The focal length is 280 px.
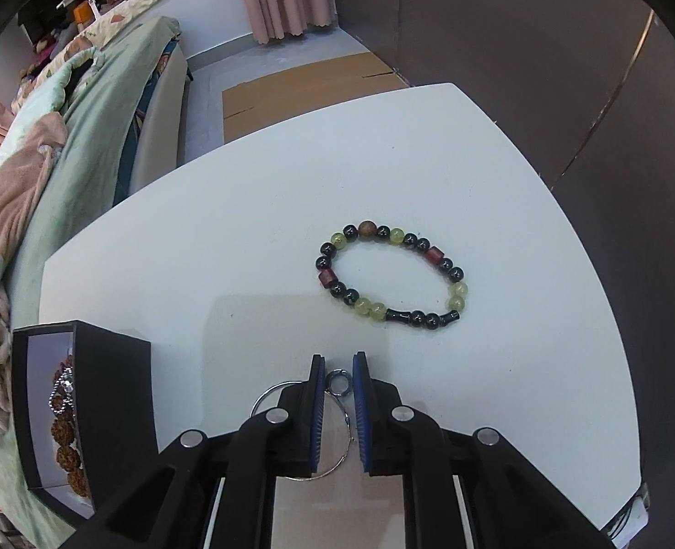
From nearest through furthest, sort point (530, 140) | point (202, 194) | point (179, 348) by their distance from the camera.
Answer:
point (179, 348) < point (202, 194) < point (530, 140)

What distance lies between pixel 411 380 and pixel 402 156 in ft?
0.430

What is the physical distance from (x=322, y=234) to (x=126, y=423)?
5.90 inches

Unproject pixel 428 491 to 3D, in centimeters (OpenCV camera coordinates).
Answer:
(2.0, 4.7, 4.5)

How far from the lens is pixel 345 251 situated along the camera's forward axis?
0.146 meters

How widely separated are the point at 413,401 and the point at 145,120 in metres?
0.831

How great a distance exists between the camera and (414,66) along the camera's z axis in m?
0.755

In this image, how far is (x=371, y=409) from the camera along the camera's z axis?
0.080 m

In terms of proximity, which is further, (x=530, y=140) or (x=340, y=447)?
(x=530, y=140)

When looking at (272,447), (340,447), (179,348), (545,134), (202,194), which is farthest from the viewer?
(545,134)

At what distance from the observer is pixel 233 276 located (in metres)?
0.148

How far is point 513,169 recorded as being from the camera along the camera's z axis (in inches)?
6.03

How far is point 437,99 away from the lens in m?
0.183

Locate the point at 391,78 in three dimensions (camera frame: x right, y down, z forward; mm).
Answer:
(206, -757, 881)

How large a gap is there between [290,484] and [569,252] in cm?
20.4

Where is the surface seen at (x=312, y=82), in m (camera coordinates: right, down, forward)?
(-0.097, -0.751, 0.912)

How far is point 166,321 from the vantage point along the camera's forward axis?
14.3 centimetres

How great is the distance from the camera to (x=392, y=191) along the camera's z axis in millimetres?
156

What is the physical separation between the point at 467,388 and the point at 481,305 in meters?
0.042

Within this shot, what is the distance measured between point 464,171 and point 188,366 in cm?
19.9

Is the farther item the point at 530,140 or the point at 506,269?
the point at 530,140

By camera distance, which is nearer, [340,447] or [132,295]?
[340,447]

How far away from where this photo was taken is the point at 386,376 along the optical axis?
4.85 inches
